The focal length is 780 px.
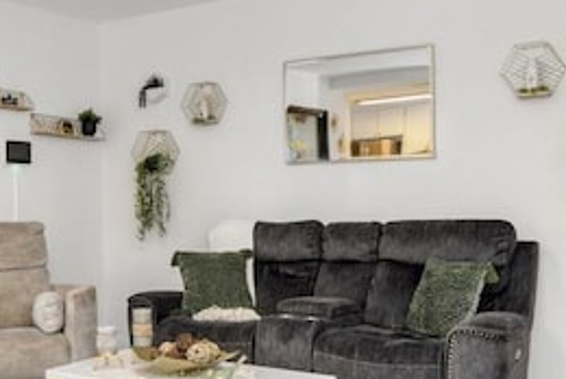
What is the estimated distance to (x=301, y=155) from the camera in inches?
193

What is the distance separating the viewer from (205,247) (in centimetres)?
523

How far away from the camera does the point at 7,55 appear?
501 centimetres

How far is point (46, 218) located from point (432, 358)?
2.95m

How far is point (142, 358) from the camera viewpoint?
302cm

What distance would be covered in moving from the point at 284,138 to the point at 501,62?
4.51 ft

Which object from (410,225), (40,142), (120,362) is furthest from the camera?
(40,142)

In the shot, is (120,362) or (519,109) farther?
(519,109)

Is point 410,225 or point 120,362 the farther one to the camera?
point 410,225

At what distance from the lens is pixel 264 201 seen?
5038 millimetres

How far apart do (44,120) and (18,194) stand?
56 centimetres

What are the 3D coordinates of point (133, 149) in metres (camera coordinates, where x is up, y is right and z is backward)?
(0.29, -1.09, -5.56)

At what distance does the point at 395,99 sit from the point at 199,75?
142 cm

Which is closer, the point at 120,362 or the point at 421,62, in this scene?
the point at 120,362

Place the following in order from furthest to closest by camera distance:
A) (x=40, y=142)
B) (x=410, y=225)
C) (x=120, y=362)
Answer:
(x=40, y=142), (x=410, y=225), (x=120, y=362)

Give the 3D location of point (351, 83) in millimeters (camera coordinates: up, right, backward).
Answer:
(633, 399, -4745)

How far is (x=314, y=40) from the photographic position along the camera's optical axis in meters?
4.86

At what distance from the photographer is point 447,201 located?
4.45 meters

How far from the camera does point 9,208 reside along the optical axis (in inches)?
196

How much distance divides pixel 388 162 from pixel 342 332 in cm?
129

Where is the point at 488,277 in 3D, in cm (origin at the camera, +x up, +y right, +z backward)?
(-42, 96, -379)

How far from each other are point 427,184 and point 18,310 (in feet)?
7.82

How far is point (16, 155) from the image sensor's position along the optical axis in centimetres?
499
